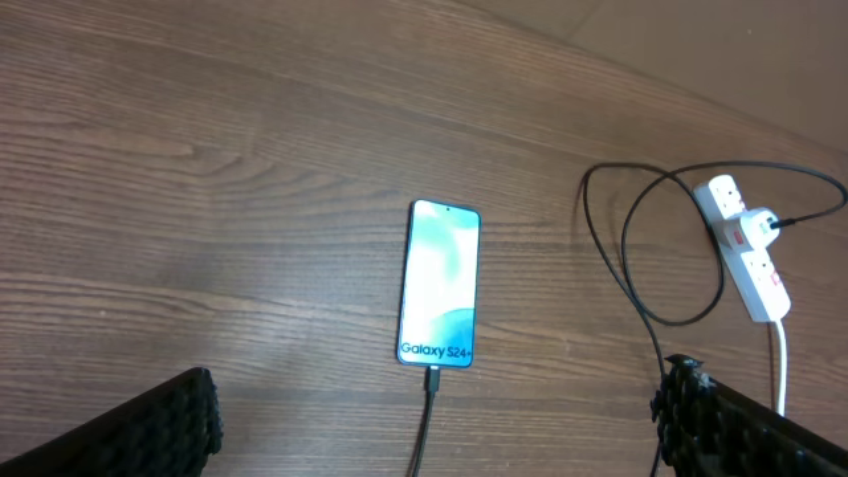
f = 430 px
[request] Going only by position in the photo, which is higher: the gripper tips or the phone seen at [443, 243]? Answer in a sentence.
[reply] The phone seen at [443, 243] is higher in the photo.
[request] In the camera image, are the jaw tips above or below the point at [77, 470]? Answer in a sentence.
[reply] In the camera image, the jaw tips are above the point at [77, 470].
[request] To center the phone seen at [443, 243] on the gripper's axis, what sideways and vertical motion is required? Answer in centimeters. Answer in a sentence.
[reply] The alignment correction needed for the phone seen at [443, 243] in the gripper's own frame is 1.8 centimeters right and 12.0 centimeters down.
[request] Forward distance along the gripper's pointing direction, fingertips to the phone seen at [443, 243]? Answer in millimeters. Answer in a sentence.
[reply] Ignoring sideways offset, the phone seen at [443, 243] is ahead of the fingertips along the approach axis by 312 millimeters.
